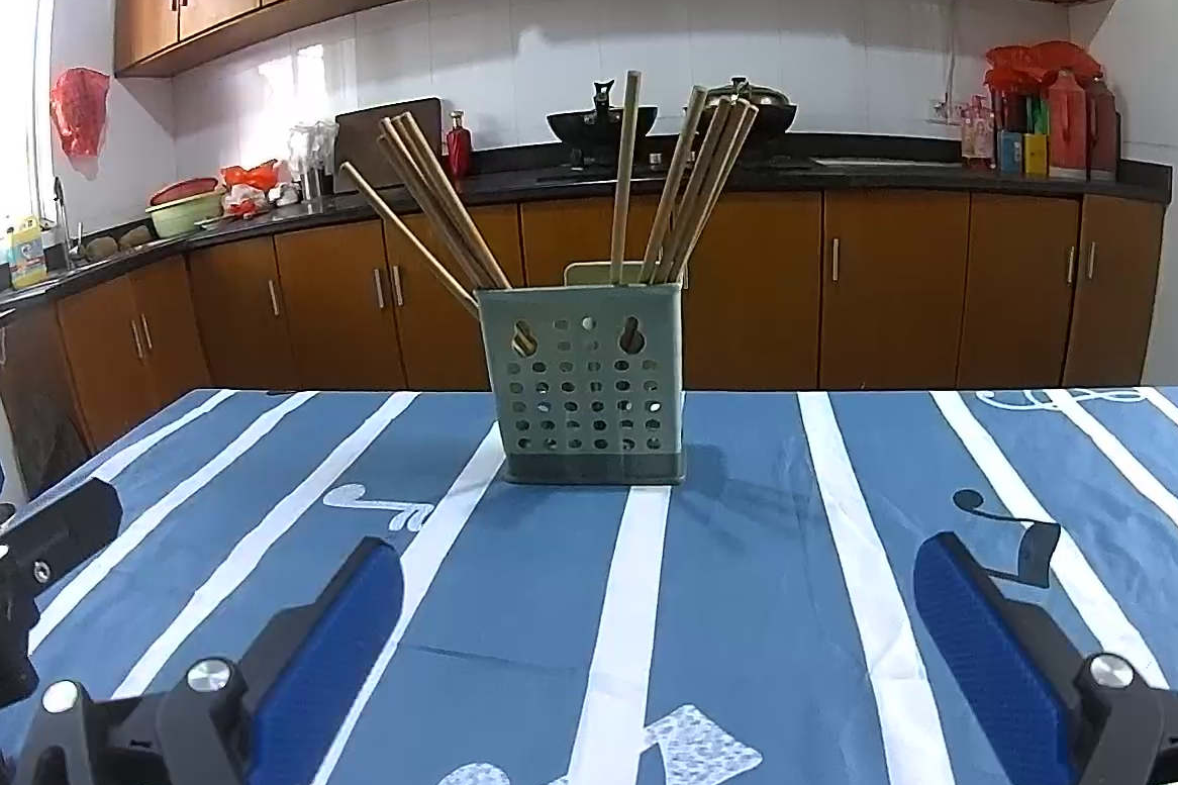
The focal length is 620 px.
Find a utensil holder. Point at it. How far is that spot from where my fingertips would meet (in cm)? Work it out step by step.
Where the fingertips would meet: pixel (664, 543), depth ~ 12.9 cm
Utensil holder: pixel (587, 376), depth ~ 39.9 cm
Ahead = object depth - fingertip depth = 39.9 - 12.9 = 27.0 cm
Right of the fingertips ~ -4.8 cm
Down from the fingertips ~ -3.4 cm
Straight-line distance = sqrt(ahead**2 + right**2 + down**2) = sqrt(27.0**2 + (-4.8)**2 + (-3.4)**2) = 27.6 cm
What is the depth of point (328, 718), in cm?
7.5
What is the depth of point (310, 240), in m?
1.492
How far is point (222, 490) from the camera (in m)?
0.411
